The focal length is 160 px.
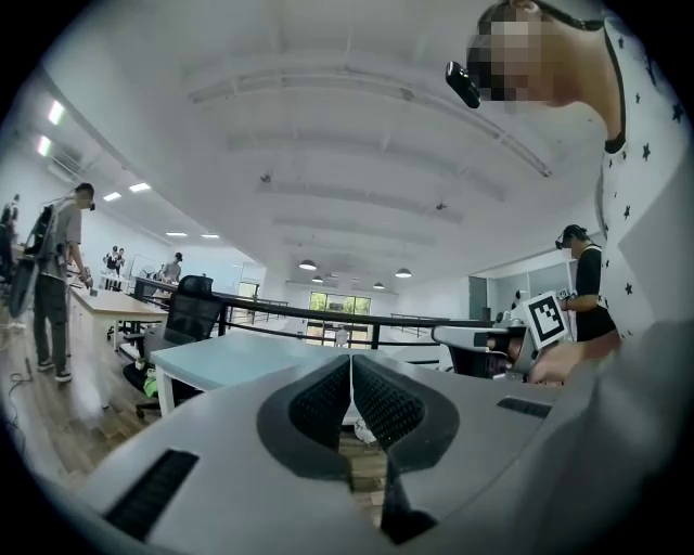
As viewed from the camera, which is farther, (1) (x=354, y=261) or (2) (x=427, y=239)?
(1) (x=354, y=261)

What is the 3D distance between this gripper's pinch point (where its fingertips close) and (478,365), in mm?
219

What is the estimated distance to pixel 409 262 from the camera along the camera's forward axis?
661.3cm

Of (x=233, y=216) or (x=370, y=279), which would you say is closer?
(x=233, y=216)

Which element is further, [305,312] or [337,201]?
[337,201]

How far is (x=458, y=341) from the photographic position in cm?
18.9

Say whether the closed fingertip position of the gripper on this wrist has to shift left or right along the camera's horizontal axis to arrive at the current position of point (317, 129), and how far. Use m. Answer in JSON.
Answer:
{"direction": "left", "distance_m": 0.489}

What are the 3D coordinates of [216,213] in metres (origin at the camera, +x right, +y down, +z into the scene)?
(-2.514, -1.200, 2.529)

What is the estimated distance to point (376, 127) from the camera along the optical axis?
1936 millimetres

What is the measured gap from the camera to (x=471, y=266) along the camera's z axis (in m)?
4.075

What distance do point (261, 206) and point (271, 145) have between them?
214.4cm

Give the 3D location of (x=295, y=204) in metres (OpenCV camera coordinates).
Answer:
(-1.432, -1.953, 4.165)

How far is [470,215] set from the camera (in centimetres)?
356.2

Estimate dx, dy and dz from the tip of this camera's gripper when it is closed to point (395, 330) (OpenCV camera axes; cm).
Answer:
(219.2, 248.7, 714.3)

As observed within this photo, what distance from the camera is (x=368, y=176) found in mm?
3035

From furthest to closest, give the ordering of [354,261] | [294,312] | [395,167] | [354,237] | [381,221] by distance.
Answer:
[354,261]
[354,237]
[381,221]
[395,167]
[294,312]

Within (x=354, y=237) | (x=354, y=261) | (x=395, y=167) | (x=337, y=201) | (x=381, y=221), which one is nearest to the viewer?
(x=395, y=167)

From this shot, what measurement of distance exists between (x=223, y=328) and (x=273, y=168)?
3.210m

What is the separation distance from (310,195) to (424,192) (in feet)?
8.620

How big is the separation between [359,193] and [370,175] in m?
0.677

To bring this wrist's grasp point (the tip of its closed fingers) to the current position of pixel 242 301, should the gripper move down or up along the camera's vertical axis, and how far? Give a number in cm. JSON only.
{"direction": "down", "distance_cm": 18.0}

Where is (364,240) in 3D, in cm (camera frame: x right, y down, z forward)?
(57.8, -121.2, 548.6)

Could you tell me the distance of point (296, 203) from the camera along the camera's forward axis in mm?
4137

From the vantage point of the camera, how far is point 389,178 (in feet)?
9.866

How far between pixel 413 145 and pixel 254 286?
19.610 ft

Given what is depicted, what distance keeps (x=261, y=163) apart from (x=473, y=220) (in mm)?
5305

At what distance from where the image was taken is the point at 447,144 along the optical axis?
6.432 feet
